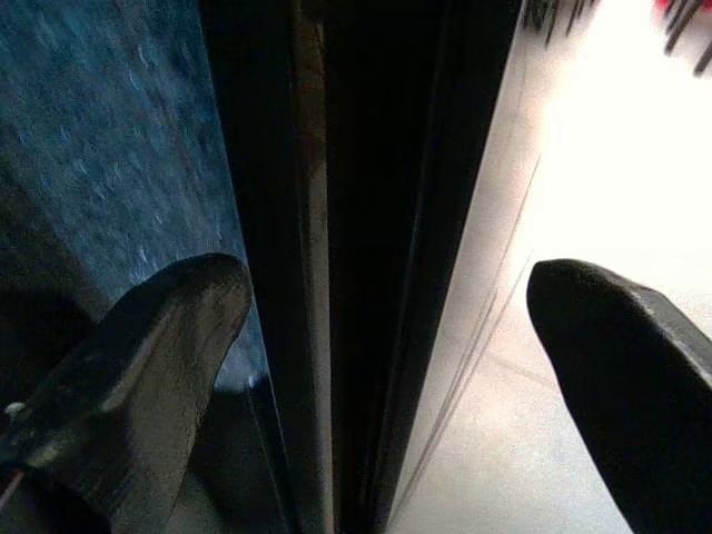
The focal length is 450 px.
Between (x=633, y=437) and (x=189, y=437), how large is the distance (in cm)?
7.2

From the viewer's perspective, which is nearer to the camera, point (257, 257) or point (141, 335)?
point (141, 335)

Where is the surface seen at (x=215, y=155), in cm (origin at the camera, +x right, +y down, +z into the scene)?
(-2.3, -1.8, 7.4)

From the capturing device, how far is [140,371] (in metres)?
0.06

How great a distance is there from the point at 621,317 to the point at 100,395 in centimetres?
7.7

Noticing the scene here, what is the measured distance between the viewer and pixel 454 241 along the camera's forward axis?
0.12 m

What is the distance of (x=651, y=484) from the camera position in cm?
6.8

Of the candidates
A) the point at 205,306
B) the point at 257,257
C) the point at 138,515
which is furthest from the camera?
the point at 257,257

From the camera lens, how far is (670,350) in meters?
0.06

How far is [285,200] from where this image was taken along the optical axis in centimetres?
10.9

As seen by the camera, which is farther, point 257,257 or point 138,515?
point 257,257

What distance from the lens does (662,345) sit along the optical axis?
0.07 meters

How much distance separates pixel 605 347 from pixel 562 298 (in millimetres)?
15

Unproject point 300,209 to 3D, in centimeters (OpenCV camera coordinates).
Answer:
(-1.4, -1.3, 11.1)

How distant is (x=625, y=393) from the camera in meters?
0.07

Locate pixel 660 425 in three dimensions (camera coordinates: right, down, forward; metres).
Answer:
(0.044, 0.024, 0.065)

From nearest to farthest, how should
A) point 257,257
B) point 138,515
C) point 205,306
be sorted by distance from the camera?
point 138,515 → point 205,306 → point 257,257

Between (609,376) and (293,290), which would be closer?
(609,376)

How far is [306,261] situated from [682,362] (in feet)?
0.28

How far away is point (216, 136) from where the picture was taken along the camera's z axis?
0.07 metres

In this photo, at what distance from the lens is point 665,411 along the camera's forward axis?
0.07m

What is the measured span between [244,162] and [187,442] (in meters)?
0.06

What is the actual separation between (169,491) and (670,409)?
0.247ft
